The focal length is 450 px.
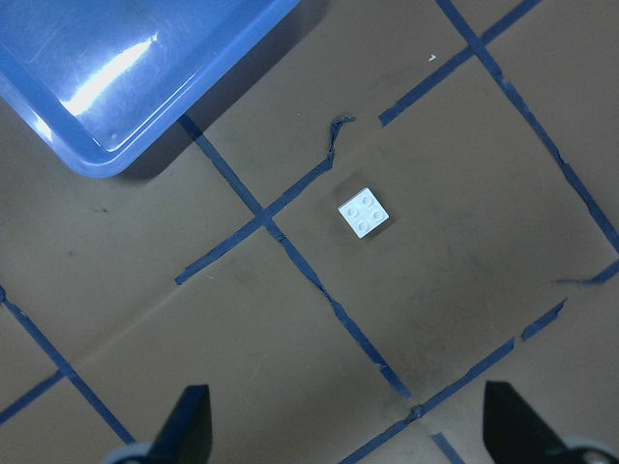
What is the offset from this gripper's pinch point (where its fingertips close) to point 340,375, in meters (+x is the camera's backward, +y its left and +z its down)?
(-0.266, -0.014, 0.080)

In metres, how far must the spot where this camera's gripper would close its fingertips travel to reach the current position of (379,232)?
0.260

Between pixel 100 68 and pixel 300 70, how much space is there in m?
0.177

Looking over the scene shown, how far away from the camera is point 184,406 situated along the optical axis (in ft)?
0.424

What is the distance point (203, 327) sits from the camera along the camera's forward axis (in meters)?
0.422

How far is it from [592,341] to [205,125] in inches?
16.15

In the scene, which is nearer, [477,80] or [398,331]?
[477,80]

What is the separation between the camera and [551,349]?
42.0cm

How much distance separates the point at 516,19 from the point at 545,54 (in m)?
0.039

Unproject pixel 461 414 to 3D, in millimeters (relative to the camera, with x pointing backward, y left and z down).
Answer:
(-428, -140, 178)

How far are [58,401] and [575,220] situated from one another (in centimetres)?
51.7

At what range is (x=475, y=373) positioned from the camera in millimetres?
424

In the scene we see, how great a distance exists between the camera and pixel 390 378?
425 millimetres

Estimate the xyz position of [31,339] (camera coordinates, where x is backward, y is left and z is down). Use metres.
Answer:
(-0.425, 0.271, 0.106)

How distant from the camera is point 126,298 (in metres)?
0.419

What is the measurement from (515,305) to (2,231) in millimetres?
482

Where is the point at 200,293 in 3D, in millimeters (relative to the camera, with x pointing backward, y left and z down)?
(-418, 107, 60)

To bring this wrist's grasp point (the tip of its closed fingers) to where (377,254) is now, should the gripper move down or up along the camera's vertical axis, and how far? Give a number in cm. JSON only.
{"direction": "up", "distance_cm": 3.6}

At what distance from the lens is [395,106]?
1.298ft

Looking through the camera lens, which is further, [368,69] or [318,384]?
[318,384]

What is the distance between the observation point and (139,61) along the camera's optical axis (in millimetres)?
393

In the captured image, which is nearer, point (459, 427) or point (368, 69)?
point (368, 69)

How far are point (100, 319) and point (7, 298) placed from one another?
90 mm

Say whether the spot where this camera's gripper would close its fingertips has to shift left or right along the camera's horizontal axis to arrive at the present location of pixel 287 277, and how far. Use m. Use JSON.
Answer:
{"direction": "left", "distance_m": 0.036}

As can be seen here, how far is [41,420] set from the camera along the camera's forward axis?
434mm
